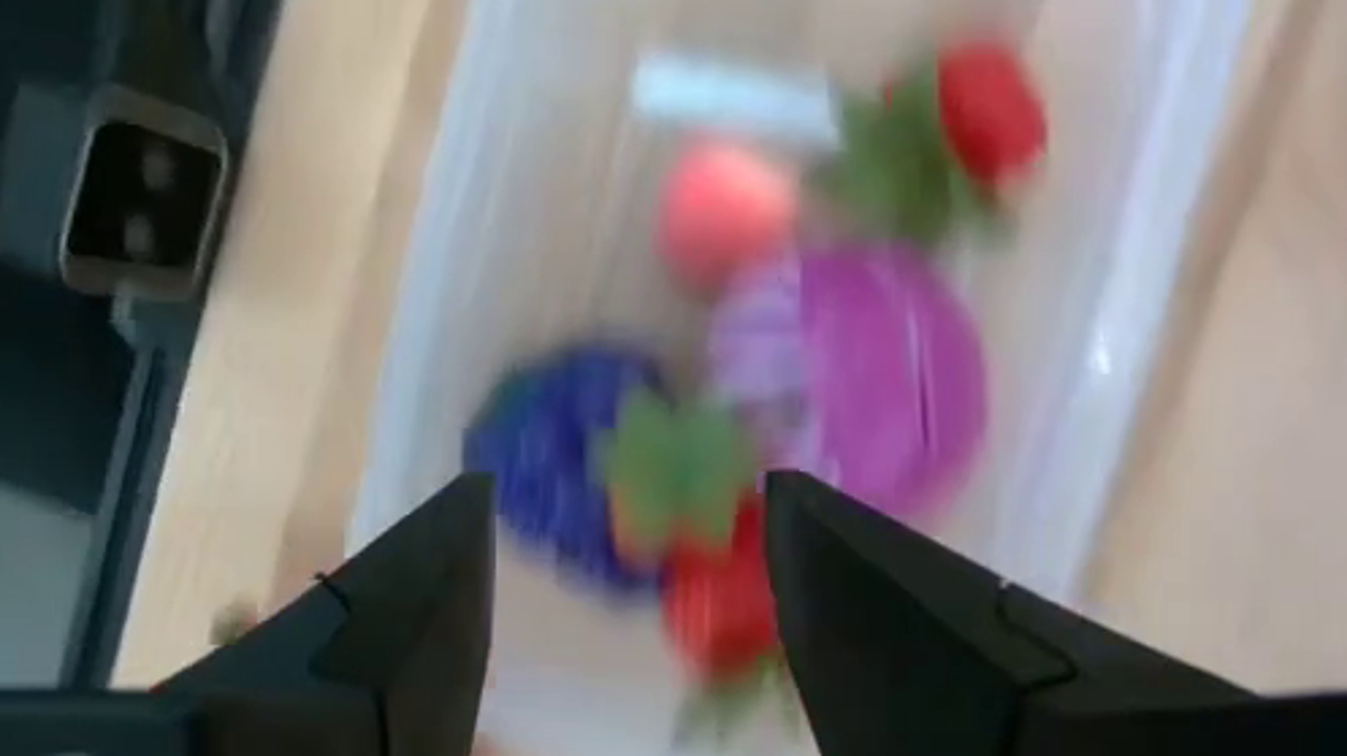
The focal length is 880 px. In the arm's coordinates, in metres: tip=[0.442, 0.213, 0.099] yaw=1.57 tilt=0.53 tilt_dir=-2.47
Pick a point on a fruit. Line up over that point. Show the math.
Fruit: pixel (730, 212)
Spot straight below the gripper: (701, 474)
Gap right in the picture ≈ 0.000 m
Gap up in the picture ≈ 0.054 m
Picture right, in the arm's axes = (cos(yaw), sin(yaw)) = (cos(1.57), sin(1.57)) = (0.001, 1.000)
Picture up, in the arm's axes = (-sin(yaw), cos(yaw)) = (-1.000, 0.001)
Move = gap right · picture right + gap up · picture up = 0.000 · (0.001, 1.000) + 0.054 · (-1.000, 0.001) = (-0.054, 0.000) m
New position = tip + move = (0.442, 0.213) + (-0.054, 0.000) = (0.388, 0.213) m
Length of the move = √((-0.054)² + 0.000²) = 0.054 m
Lined up already (within 0.02 m)? 0.054 ≥ 0.02, so no
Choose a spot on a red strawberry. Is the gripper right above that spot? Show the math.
Red strawberry: pixel (987, 98)
Spot straight below the gripper: (701, 474)
Gap right in the picture ≈ 0.049 m
Gap up in the picture ≈ 0.066 m
Picture right, in the arm's axes = (cos(yaw), sin(yaw)) = (cos(1.57), sin(1.57)) = (0.001, 1.000)
Picture up, in the arm's axes = (-sin(yaw), cos(yaw)) = (-1.000, 0.001)
Move = gap right · picture right + gap up · picture up = 0.049 · (0.001, 1.000) + 0.066 · (-1.000, 0.001) = (-0.066, 0.049) m
New position = tip + move = (0.442, 0.213) + (-0.066, 0.049) = (0.376, 0.262) m
Length of the move = √((-0.066)² + 0.049²) = 0.082 m
Lined up (within 0.02 m)? 0.082 ≥ 0.02, so no
